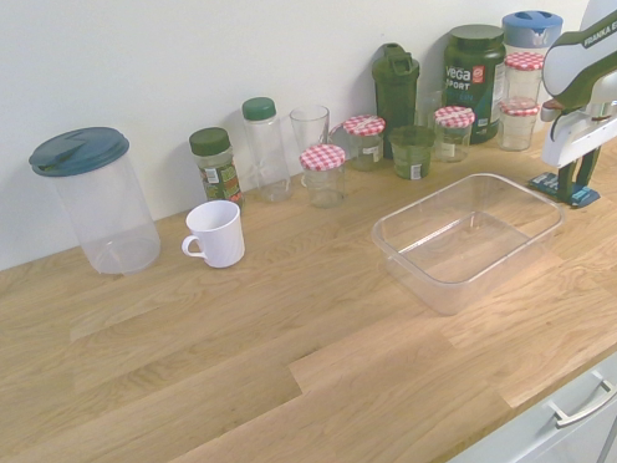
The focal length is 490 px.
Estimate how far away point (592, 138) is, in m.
0.80
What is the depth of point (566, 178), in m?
0.84
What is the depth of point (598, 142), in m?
0.82
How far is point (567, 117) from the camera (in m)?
0.76
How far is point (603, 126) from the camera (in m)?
0.81
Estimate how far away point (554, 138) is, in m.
0.76
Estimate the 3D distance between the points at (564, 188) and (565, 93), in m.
0.26
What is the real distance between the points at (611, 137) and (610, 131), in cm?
1.7
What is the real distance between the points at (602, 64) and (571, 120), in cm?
19.4
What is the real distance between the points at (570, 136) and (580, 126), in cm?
2.3
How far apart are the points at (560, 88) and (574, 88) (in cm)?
2.1
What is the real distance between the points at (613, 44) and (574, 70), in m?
0.07
